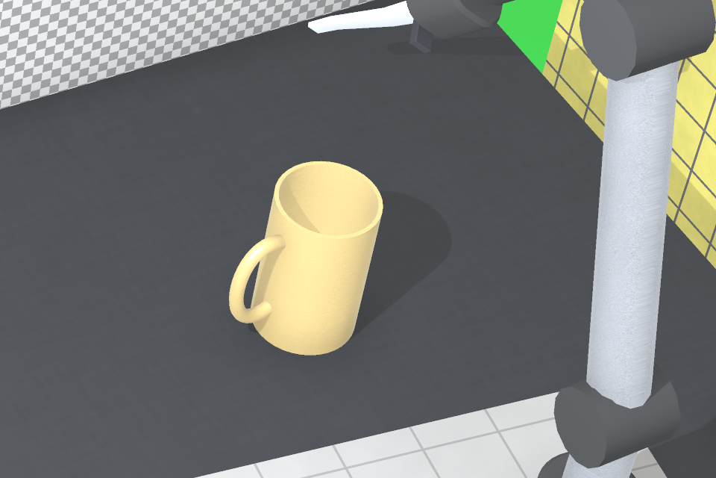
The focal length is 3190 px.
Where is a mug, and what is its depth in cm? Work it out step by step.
Location: (311, 259)
Edge pixels: (282, 349), (327, 161)
Apparent size = sqrt((327 - 282)^2 + (349 - 161)^2) = 193 px
True size: about 13.5 cm
Distance from the camera = focal length * true size / apparent size = 3190 * 13.5 / 193 = 223.1 cm
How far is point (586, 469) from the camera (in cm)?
207.3
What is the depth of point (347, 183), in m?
2.184
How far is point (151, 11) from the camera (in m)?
2.348
